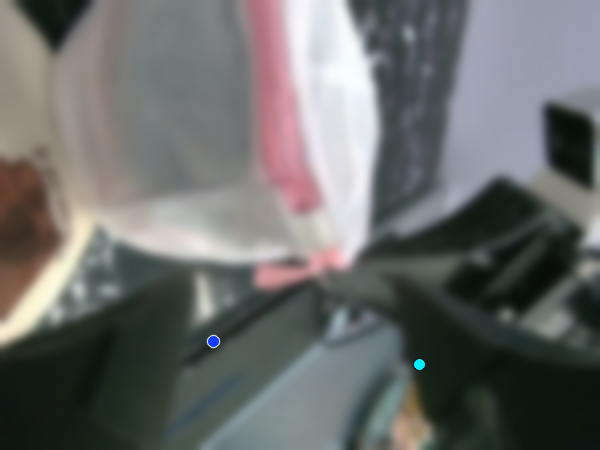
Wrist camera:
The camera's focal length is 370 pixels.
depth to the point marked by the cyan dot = 11.8 centimeters
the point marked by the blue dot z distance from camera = 36.9 centimeters
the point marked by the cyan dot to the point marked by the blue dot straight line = 29.0 centimeters
